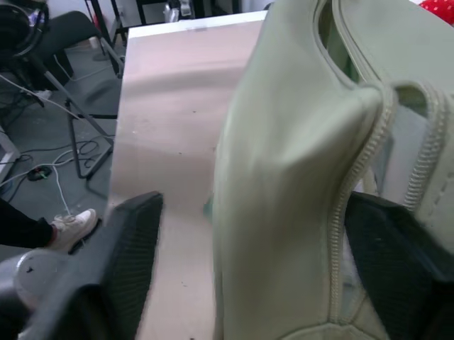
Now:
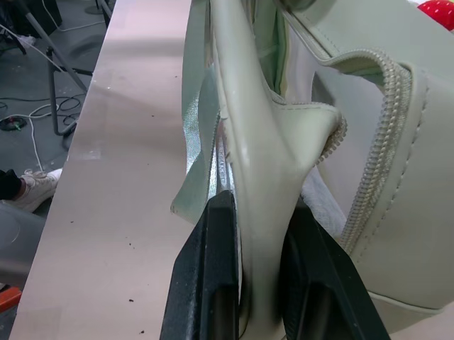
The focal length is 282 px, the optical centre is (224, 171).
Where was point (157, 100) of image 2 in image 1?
[181, 137]
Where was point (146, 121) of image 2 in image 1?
[174, 158]
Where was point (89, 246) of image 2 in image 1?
hidden
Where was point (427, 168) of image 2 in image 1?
out of view
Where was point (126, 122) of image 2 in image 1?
[156, 162]
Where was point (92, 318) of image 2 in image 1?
out of view
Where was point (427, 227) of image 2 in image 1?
out of view
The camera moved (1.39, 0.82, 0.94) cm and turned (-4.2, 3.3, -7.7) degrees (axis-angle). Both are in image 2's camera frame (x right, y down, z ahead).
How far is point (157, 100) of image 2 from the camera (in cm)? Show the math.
Match in image 1: (181, 137)
Lens distortion: small
Without the rotation = (181, 137) rotated by (4.2, -3.3, 7.7) degrees = (170, 109)
Disparity in x = 170 - 157 = 13 px
Pixels from centre = 170 - 224 = -54 px
Depth = (focal length * move right - pixels from centre * move ahead) / disparity = (282 * 1.39 - (-54) * 0.94) / 13 = (391.98 - (-50.76)) / 13 = 442.74 / 13 = 34.1 cm
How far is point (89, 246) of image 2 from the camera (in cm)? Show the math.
Match in image 1: hidden, so can't triangulate
Depth ≈ 19.9 cm
